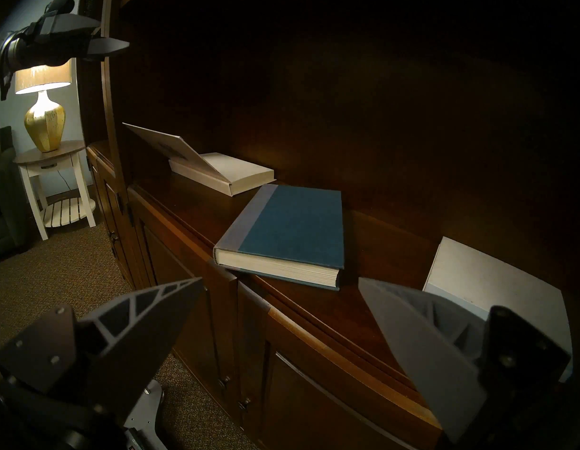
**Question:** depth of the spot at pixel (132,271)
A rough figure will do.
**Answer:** About 32 inches.

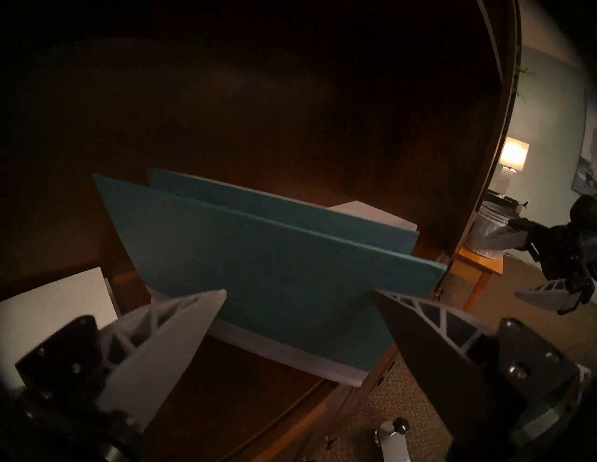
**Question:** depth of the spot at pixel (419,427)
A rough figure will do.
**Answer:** About 30 inches.

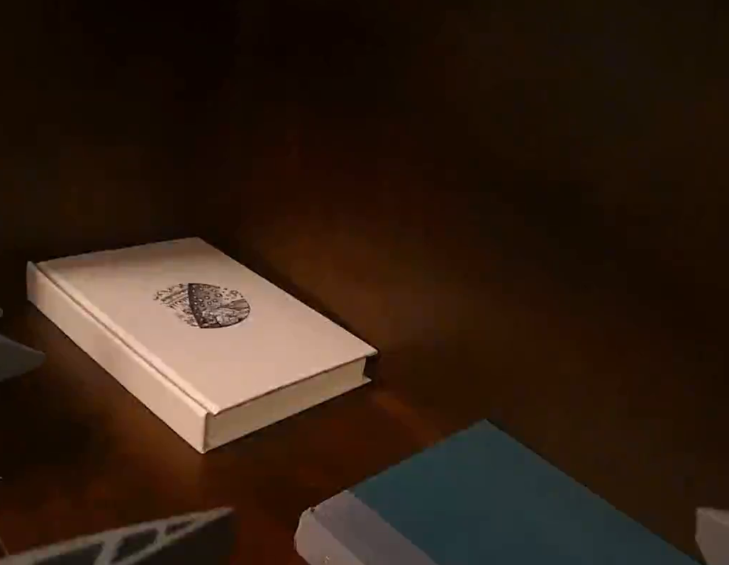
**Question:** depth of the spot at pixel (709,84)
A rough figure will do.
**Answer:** About 13 inches.

